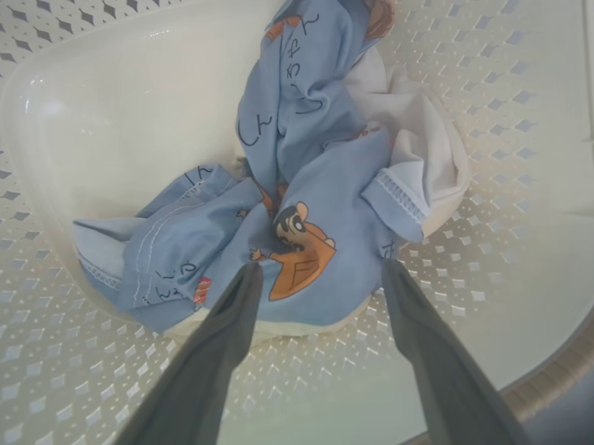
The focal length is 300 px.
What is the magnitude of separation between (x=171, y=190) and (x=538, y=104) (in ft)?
0.565

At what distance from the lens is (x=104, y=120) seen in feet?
0.534

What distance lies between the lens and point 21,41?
0.130 m

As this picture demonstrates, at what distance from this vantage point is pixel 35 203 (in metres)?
0.165

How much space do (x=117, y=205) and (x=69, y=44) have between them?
0.079 meters

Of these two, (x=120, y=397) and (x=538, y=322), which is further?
(x=120, y=397)

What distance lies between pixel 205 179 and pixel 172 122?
0.111 feet

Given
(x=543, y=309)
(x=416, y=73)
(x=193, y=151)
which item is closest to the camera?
(x=543, y=309)

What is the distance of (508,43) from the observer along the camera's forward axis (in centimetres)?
9.8

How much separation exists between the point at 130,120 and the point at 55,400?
14.2cm

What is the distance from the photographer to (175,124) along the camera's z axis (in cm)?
16.7

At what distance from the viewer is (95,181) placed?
6.73 inches

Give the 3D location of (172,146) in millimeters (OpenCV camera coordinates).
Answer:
(-66, -41, 169)

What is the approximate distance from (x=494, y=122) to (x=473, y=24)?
1.53 inches

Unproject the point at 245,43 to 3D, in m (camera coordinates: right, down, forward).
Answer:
(-0.026, -0.090, 0.153)

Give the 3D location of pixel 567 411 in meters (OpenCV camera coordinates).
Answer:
(0.290, 0.206, 0.292)

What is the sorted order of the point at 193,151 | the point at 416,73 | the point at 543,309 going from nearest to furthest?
the point at 543,309, the point at 416,73, the point at 193,151

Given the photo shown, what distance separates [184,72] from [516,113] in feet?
0.503

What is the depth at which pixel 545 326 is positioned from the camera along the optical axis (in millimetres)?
107

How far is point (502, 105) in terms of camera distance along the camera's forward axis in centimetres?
11.0

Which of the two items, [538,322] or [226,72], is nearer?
[538,322]

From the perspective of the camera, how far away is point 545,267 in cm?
11.1

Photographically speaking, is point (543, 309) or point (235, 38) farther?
point (235, 38)
